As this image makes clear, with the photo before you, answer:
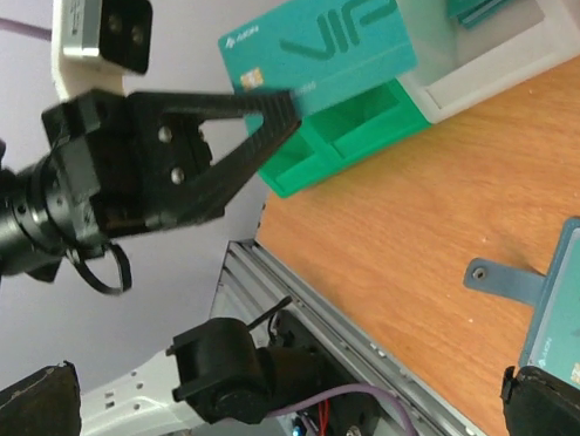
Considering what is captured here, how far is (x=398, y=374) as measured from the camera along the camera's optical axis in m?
0.40

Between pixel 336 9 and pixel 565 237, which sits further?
pixel 565 237

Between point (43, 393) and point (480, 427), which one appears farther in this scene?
point (480, 427)

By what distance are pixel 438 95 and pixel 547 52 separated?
0.08 metres

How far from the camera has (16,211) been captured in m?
0.24

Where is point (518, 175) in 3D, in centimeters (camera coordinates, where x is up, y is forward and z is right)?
(3.0, 32.8, 16.2)

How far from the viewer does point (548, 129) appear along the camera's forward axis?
31.3 cm

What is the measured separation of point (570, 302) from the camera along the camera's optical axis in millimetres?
272

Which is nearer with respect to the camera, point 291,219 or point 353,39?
point 353,39

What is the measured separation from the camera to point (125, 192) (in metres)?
0.21

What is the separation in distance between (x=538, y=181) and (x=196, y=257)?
53.8 centimetres

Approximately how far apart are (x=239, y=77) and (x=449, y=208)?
224 millimetres

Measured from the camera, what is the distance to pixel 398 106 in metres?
0.38

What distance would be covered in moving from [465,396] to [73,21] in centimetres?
34.6

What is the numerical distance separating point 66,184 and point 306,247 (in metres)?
0.38

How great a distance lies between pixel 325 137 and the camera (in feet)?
1.49

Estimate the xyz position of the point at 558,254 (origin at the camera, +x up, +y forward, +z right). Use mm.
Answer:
(-23, 286, 167)

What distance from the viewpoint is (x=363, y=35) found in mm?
207

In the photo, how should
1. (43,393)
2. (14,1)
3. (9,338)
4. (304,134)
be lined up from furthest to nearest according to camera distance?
1. (9,338)
2. (14,1)
3. (304,134)
4. (43,393)

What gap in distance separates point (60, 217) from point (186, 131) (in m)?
0.08

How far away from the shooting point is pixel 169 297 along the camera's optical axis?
73.9 centimetres

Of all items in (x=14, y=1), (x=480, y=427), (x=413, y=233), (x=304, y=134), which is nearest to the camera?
(x=480, y=427)

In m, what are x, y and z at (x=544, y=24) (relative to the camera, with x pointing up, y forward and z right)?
(0.116, 0.276, 0.152)
